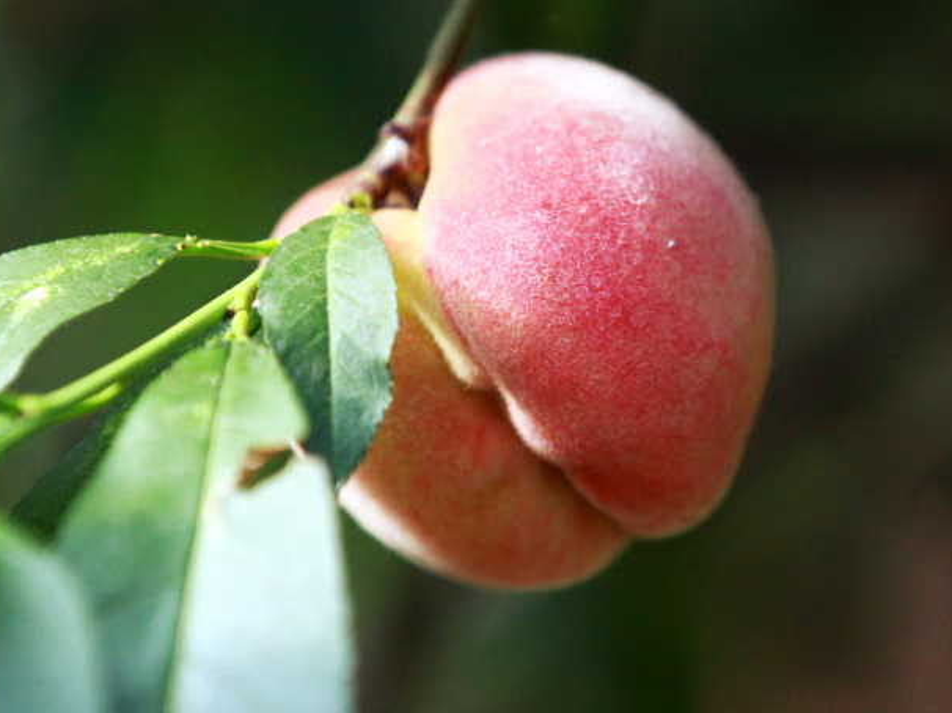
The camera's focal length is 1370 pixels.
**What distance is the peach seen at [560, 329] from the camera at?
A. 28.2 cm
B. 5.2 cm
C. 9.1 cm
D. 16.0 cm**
D

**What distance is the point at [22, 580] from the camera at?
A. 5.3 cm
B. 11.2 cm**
B

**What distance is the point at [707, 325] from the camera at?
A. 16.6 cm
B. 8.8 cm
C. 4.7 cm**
A

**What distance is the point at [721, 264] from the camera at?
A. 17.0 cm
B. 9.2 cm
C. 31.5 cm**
A

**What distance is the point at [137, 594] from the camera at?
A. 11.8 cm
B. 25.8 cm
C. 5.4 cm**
A

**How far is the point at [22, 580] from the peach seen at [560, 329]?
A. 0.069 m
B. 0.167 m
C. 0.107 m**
A

